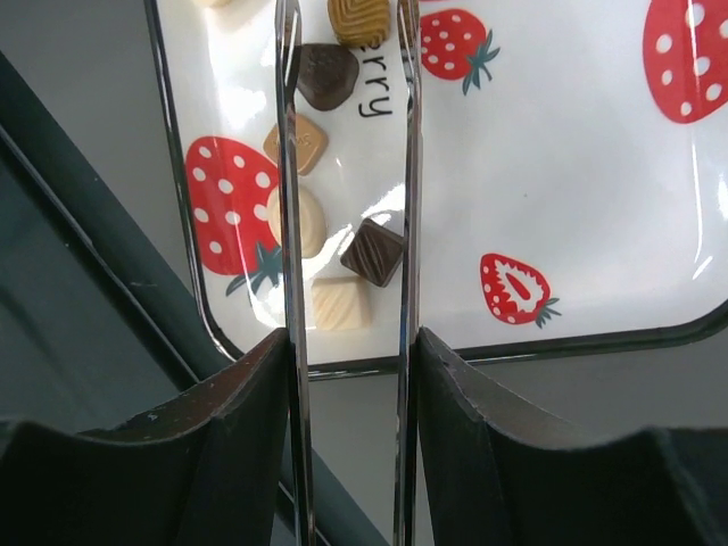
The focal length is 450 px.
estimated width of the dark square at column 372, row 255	2.5 centimetres.
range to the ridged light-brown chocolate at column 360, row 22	19.9 centimetres.
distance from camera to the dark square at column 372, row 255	21.6 centimetres.
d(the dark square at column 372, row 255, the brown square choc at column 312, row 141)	6.2 centimetres.
